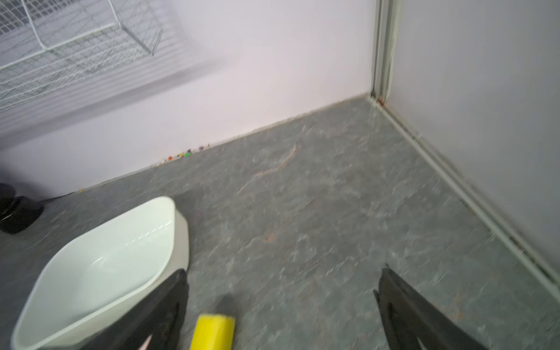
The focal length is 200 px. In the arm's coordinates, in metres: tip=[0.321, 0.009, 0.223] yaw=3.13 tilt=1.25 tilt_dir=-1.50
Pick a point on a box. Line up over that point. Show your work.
Box: at (181, 236)
Spot straight below the gripper: (322, 340)
Offset right in the image ~ -0.222 m
Offset up in the image ~ 0.132 m
Image right, in the arm's axes = (cos(yaw), sin(yaw)) = (cos(3.13), sin(3.13)) = (-1.000, 0.012)
Image up, in the arm's axes = (-sin(yaw), cos(yaw)) = (-0.012, -1.000)
Move = offset right * image right + offset up * image up = -0.222 * (-1.000, 0.012) + 0.132 * (-0.012, -1.000) = (0.220, -0.135) m
Goal = tip + move = (0.321, 0.009) + (0.220, -0.135) = (0.541, -0.126) m
Length of the move = sqrt(0.220**2 + (-0.135)**2) = 0.258 m
Already lined up (within 0.02 m)? 0.258 >= 0.02, so no
